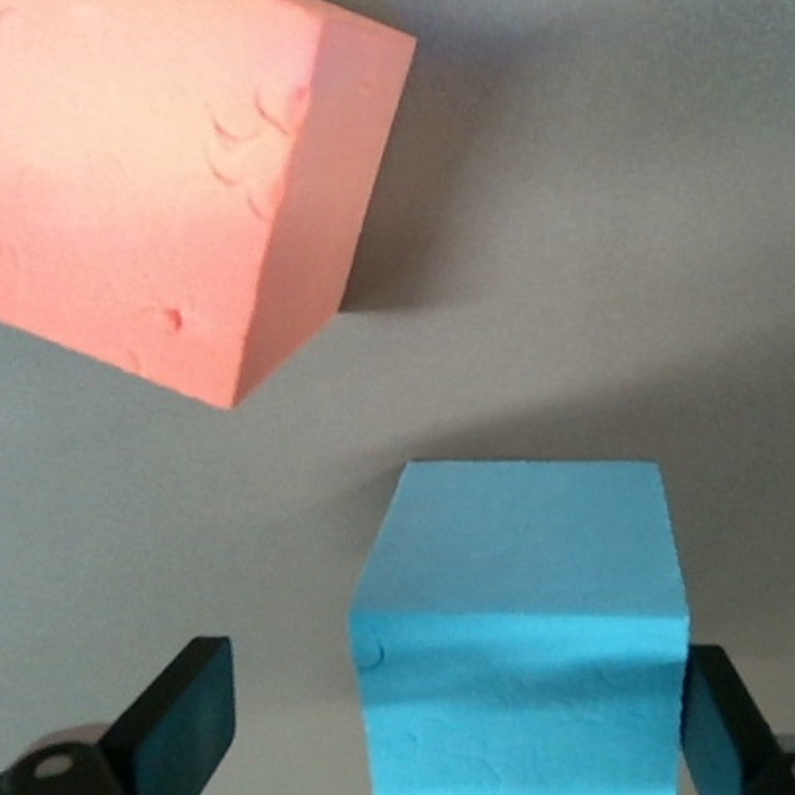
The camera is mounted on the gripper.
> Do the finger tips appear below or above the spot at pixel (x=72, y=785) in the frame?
Above.
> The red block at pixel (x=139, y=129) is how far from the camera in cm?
10.7
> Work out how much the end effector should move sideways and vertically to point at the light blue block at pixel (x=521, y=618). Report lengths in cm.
1.3 to the right, then 2.6 up
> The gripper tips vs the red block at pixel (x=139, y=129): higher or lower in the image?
Lower.
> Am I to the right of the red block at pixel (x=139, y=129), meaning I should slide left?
Yep.
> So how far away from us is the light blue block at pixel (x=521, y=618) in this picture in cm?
13.3
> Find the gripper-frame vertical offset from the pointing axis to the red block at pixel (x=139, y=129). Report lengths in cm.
10.4 up
